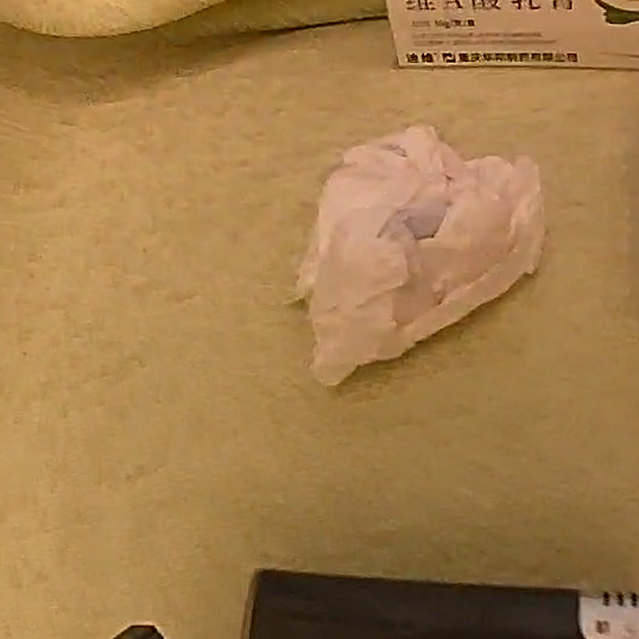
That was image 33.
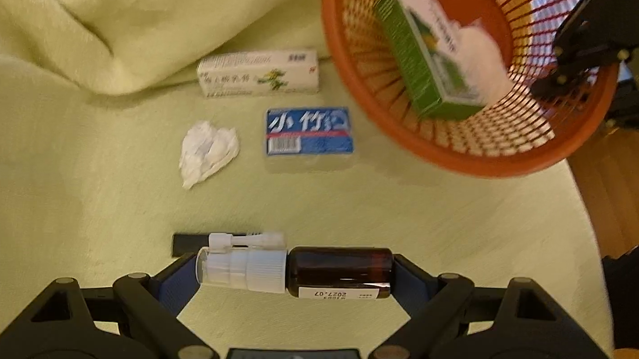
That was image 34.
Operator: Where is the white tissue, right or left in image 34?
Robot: Left
